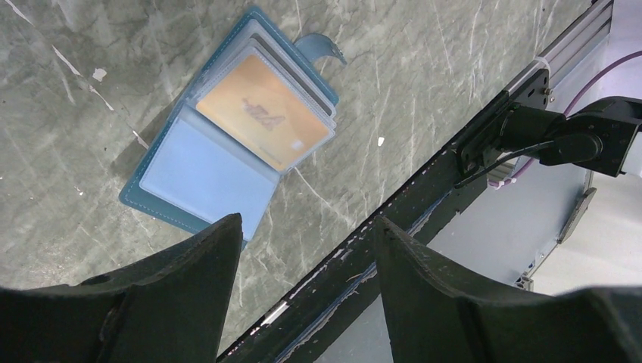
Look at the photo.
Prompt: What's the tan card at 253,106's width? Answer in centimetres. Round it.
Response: 5 centimetres.

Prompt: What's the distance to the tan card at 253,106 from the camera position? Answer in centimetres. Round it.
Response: 23 centimetres.

